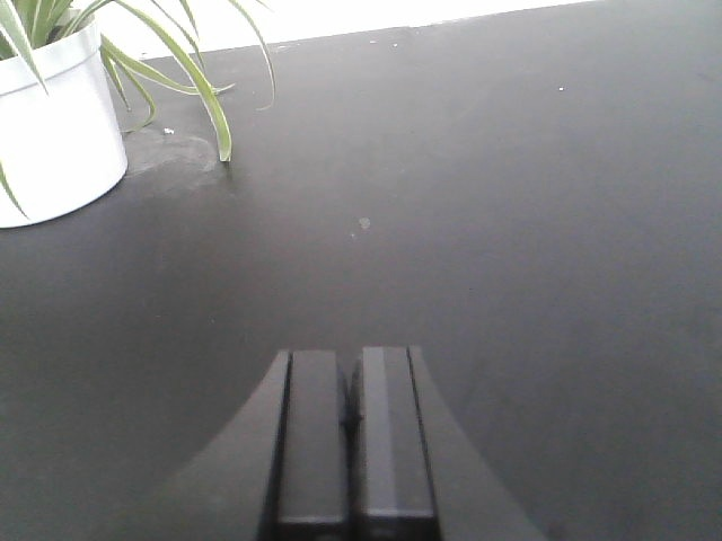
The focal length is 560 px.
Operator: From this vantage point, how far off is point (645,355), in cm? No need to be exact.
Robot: Close to 28 cm.
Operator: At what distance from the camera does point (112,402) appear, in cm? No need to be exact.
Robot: About 30 cm.
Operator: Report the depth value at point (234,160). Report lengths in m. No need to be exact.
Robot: 0.52 m, roughly.
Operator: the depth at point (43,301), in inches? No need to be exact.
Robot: I'd estimate 15 in.
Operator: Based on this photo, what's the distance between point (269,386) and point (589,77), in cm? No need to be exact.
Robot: About 56 cm, straight-line.
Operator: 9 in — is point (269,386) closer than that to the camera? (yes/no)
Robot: yes
